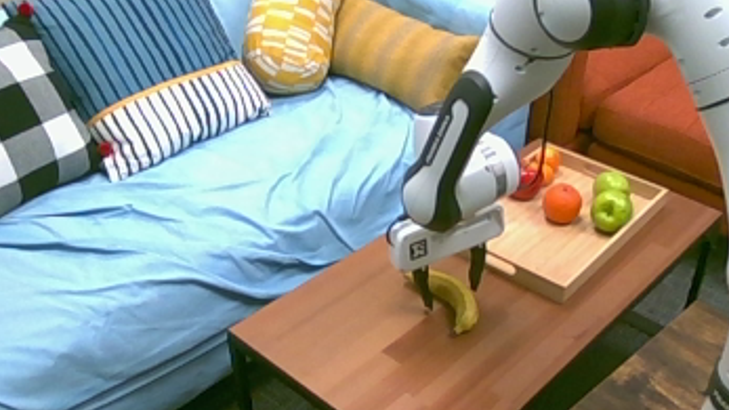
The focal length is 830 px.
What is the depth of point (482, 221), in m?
1.341
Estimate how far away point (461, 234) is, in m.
1.329
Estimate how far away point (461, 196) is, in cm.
111.6
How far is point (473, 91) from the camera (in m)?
1.011
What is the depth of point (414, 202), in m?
1.136
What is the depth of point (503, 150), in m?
1.172
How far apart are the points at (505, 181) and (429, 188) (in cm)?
12.3
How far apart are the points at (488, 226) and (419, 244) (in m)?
0.126
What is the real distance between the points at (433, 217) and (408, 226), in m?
0.166
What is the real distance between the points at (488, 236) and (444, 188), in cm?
28.2
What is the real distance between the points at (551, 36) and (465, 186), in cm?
24.4
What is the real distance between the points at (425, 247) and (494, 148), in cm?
21.6
